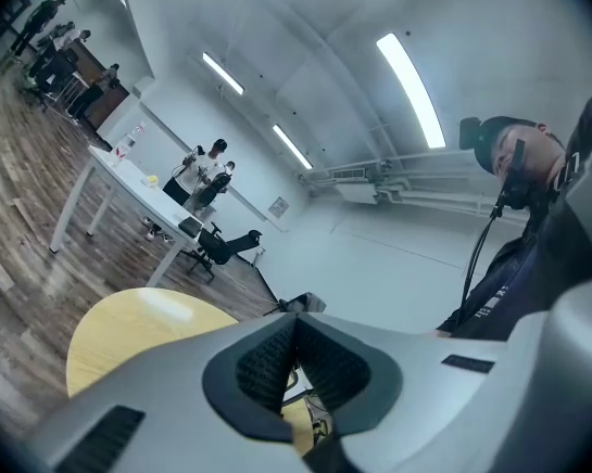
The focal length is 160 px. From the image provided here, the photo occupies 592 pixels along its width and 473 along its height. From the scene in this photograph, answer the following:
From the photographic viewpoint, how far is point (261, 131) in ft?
14.232

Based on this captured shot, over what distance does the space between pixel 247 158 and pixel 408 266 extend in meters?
4.912

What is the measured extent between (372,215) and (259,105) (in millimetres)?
3960

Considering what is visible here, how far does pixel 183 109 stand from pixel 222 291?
4.870 meters

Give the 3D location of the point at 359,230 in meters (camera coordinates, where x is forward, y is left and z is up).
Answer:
(3.536, -1.412, 0.127)

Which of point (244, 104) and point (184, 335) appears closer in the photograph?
point (184, 335)

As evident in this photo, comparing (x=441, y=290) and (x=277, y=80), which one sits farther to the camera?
(x=277, y=80)

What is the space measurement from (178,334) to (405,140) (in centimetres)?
354.5

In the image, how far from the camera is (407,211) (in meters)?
2.882

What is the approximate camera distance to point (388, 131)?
237.8 cm

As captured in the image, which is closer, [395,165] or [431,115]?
[431,115]

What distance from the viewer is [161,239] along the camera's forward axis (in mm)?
2278

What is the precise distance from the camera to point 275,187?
17.260 ft

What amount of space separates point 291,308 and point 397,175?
3.183 meters

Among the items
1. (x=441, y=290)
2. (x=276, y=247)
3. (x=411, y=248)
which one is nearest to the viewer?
(x=441, y=290)

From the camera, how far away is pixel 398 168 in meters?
2.815

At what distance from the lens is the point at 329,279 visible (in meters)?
3.313

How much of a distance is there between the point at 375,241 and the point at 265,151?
4.153m

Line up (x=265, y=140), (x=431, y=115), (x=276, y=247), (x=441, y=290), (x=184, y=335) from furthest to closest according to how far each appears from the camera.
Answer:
(x=276, y=247) → (x=265, y=140) → (x=441, y=290) → (x=431, y=115) → (x=184, y=335)

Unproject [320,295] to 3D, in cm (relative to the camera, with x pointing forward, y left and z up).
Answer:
(320.1, -49.9, -119.9)

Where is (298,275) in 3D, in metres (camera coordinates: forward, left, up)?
(4.049, -0.053, -0.966)

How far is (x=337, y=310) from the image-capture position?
2757mm

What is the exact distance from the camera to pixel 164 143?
11.103 ft
